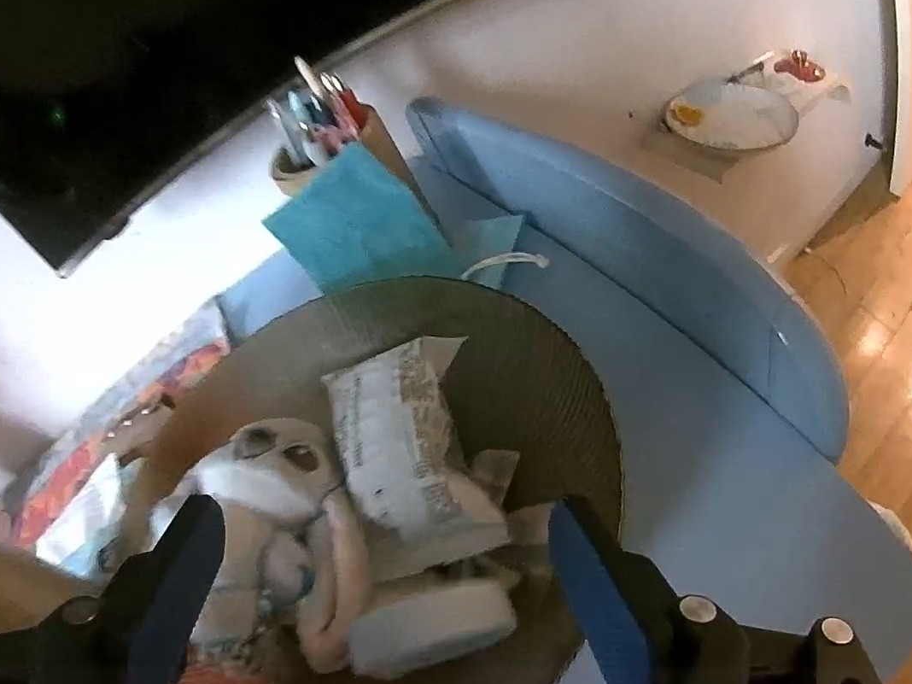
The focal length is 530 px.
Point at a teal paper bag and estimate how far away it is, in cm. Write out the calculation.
Pixel: (360, 229)
Edges: (316, 285), (416, 199)
Apparent size = √((416 − 316)² + (285 − 199)²) = 132 px
True size ≈ 10.0 cm
Distance from the camera = focal length × true size ÷ apparent size = 530 × 10.0 ÷ 132 = 40.2 cm
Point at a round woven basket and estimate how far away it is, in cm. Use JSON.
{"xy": [557, 357], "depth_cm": 24.3}
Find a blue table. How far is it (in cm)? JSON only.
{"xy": [702, 306], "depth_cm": 25.8}
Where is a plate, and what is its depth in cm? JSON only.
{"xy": [732, 114], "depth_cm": 61.2}
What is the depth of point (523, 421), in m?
0.256
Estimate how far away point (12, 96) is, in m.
0.284
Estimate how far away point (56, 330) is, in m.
0.502
